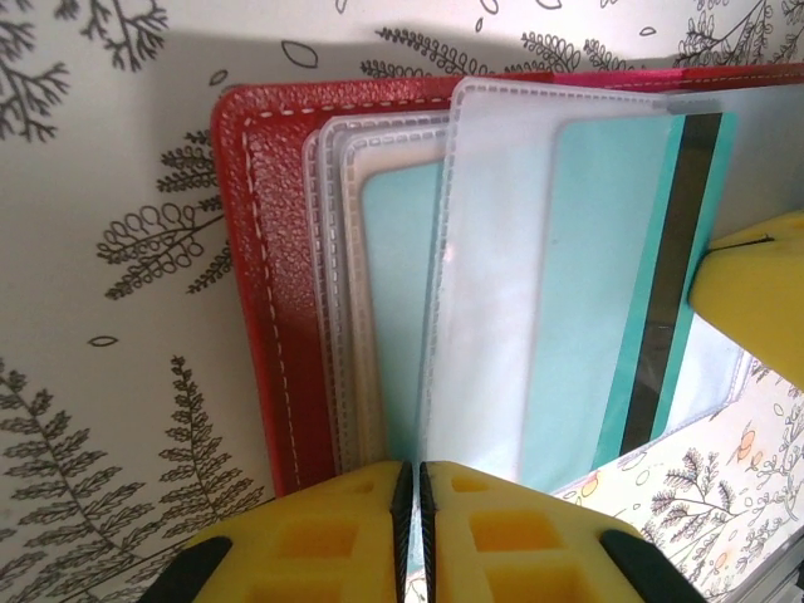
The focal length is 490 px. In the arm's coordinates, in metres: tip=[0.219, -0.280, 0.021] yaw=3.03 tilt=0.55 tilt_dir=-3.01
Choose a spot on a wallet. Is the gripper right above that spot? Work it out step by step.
Wallet: pixel (258, 251)
Going straight down, the gripper lands at: (391, 455)
Error right in the image ≈ -0.024 m
Error up in the image ≈ 0.048 m
Image right, in the arm's axes = (cos(yaw), sin(yaw)) = (cos(3.03), sin(3.03)) = (-0.994, 0.111)
Image up, in the arm's axes = (-sin(yaw), cos(yaw)) = (-0.111, -0.994)
Move = error right × image right + error up × image up = -0.024 × (-0.994, 0.111) + 0.048 × (-0.111, -0.994) = (0.019, -0.050) m
New position = tip + move = (0.219, -0.280) + (0.019, -0.050) = (0.238, -0.330) m
Length of the move = √(0.019² + (-0.050)²) = 0.053 m
Lined up (within 0.02 m)? 0.053 ≥ 0.02, so no
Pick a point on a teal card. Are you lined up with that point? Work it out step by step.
Teal card: pixel (591, 289)
Going straight down, the gripper lands at: (391, 455)
Error right in the image ≈ 0.042 m
Error up in the image ≈ 0.032 m
Image right, in the arm's axes = (cos(yaw), sin(yaw)) = (cos(3.03), sin(3.03)) = (-0.994, 0.111)
Image up, in the arm's axes = (-sin(yaw), cos(yaw)) = (-0.111, -0.994)
Move = error right × image right + error up × image up = 0.042 × (-0.994, 0.111) + 0.032 × (-0.111, -0.994) = (-0.045, -0.027) m
New position = tip + move = (0.219, -0.280) + (-0.045, -0.027) = (0.174, -0.307) m
Length of the move = √((-0.045)² + (-0.027)²) = 0.052 m
Lined up (within 0.02 m)? 0.052 ≥ 0.02, so no
